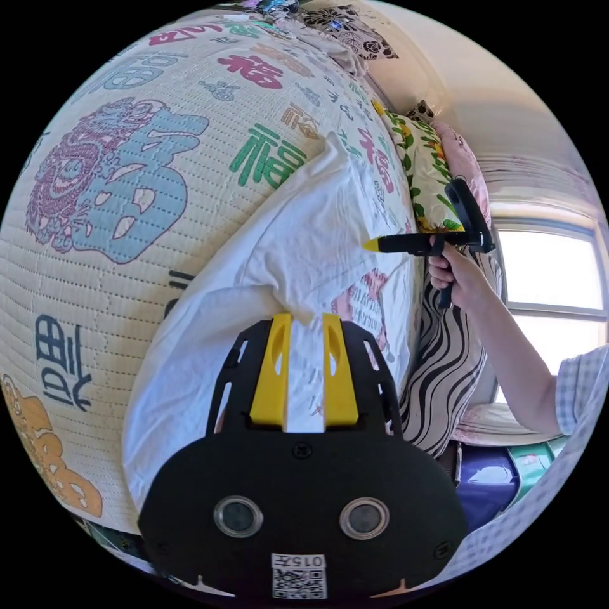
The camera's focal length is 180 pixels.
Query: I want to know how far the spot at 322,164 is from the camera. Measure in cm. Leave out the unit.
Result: 19.0
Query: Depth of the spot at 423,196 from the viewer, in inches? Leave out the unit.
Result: 23.4
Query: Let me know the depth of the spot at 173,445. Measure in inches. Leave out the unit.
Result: 3.6
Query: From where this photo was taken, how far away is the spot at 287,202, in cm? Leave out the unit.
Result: 16.3
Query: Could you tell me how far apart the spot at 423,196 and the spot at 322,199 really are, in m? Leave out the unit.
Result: 0.736
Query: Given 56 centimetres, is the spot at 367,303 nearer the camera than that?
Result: Yes.
